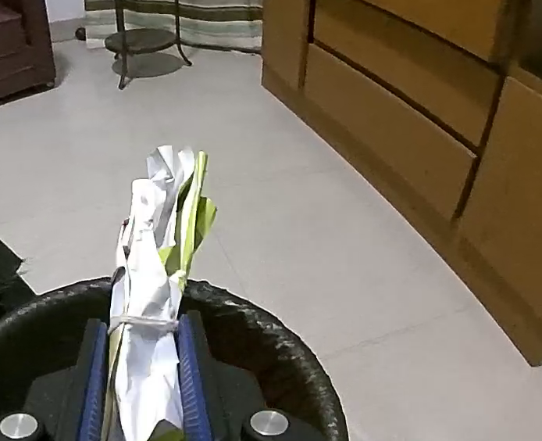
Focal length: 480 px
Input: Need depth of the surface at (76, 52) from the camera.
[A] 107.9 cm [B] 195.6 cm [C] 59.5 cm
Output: [B] 195.6 cm
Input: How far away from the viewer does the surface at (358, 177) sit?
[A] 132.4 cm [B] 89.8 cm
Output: [A] 132.4 cm
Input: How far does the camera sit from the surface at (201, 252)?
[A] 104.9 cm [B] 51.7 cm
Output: [A] 104.9 cm
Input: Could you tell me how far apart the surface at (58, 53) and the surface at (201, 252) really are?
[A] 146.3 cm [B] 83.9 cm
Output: [A] 146.3 cm
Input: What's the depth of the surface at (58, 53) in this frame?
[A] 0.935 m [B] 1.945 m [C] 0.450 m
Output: [B] 1.945 m
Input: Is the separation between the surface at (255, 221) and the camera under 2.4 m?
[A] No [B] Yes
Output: [B] Yes
